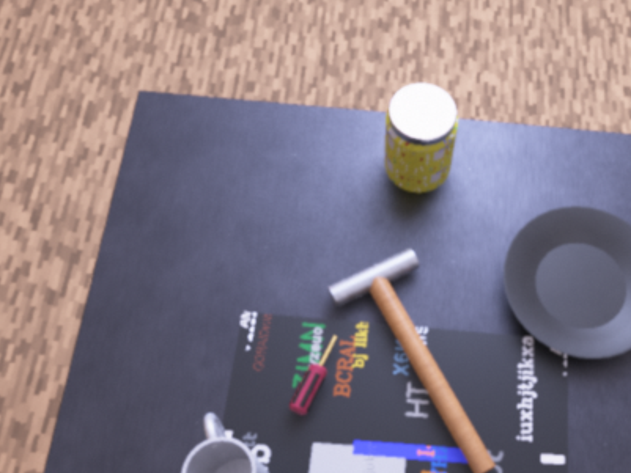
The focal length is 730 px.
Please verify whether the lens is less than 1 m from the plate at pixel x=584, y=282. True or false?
True

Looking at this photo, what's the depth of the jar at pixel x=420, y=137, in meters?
0.842 m

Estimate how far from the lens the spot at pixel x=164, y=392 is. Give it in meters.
0.858 m

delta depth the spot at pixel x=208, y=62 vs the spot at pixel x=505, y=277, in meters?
1.130 m

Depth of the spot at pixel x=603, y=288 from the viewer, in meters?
0.863 m

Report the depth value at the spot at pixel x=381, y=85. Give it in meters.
1.927 m

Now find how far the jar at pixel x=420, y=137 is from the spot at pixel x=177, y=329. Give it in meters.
0.360 m

